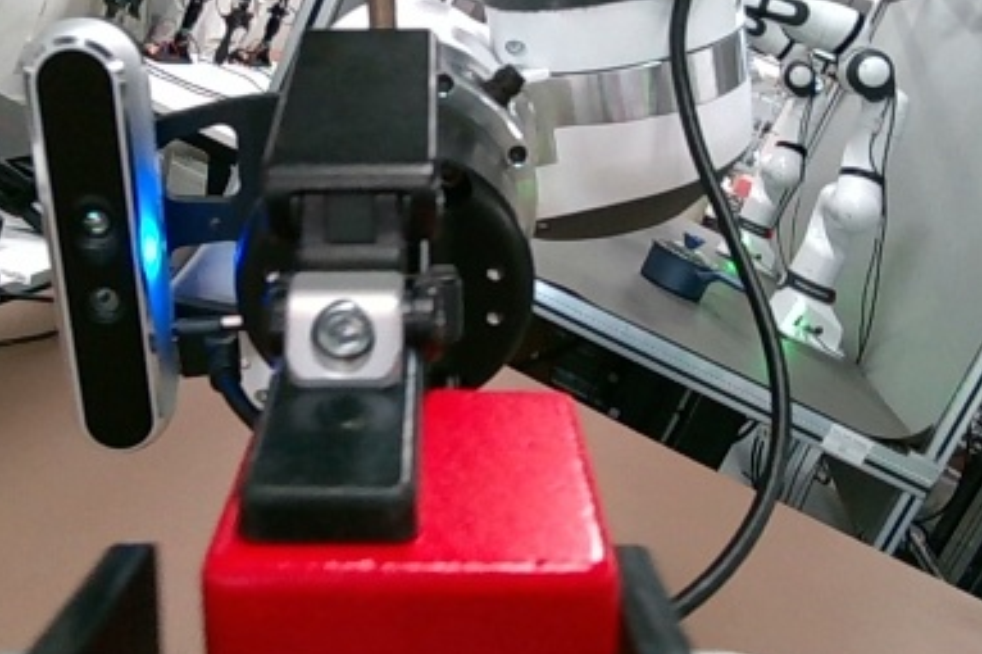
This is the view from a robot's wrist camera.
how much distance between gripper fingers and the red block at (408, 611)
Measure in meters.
~0.036 m
